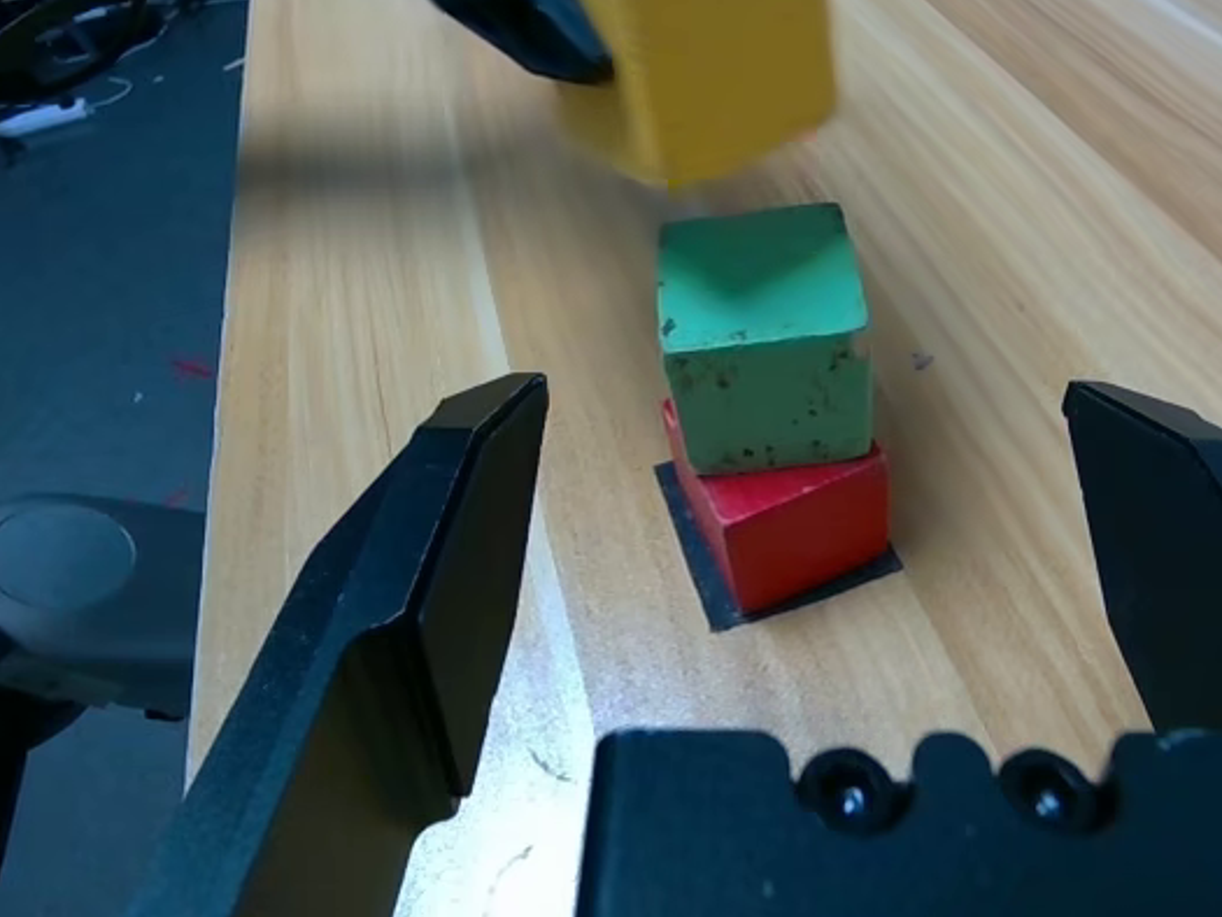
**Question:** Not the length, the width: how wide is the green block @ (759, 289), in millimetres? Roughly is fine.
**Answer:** About 38 mm.

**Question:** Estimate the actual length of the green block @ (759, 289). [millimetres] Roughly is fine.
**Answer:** About 54 mm.

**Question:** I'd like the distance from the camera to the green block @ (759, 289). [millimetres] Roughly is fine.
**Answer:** About 182 mm.

